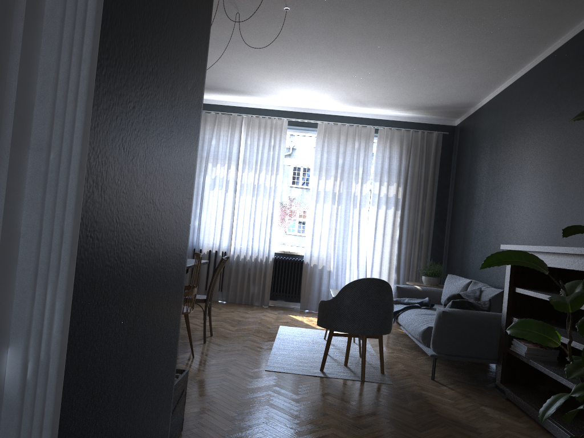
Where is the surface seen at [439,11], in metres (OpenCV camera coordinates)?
(1.20, -1.75, 4.10)

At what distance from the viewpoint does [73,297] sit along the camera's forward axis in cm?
107

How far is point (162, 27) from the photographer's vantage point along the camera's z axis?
1472 mm

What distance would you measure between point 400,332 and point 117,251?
18.1 feet

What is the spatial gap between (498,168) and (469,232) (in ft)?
3.59

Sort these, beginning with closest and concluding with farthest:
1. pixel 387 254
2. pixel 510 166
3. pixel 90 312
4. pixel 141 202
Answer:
pixel 90 312 → pixel 141 202 → pixel 510 166 → pixel 387 254

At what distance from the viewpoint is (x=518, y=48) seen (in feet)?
15.3

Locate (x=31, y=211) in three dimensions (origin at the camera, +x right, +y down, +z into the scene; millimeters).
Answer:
(-442, -26, 858)

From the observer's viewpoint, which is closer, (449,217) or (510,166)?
(510,166)

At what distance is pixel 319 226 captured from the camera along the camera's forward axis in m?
7.42

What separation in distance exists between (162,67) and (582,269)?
2619mm

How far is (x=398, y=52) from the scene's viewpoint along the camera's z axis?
506cm

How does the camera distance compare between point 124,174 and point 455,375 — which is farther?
point 455,375

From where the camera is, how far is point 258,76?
6284 millimetres

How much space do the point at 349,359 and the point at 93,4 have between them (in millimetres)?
4126

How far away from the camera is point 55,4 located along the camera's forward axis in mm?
863

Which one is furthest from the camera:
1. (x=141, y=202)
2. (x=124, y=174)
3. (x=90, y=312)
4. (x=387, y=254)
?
(x=387, y=254)

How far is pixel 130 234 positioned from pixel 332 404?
7.72ft

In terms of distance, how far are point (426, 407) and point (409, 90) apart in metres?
4.08

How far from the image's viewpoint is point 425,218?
733 cm

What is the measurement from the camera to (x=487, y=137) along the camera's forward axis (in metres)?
6.10

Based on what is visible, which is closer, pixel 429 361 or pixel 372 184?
pixel 429 361

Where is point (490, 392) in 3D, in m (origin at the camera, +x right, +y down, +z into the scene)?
(1.56, 1.30, 3.98)
